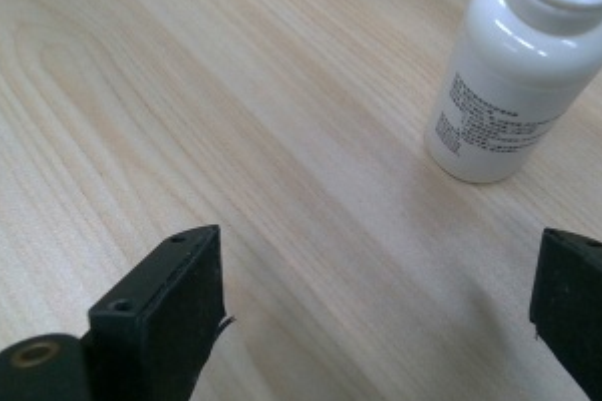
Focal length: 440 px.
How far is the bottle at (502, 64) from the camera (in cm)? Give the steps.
Physical span ≈ 2.7 cm
Edge pixels: (455, 49), (580, 90)
Span in the image = √((580 - 455)² + (90 - 49)²) = 132 px
Depth = focal length × physical span / span in the image = 440 × 2.7 / 132 = 9.0 cm
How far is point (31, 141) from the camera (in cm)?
13.3
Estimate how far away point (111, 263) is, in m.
0.120
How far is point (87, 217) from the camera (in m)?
0.124
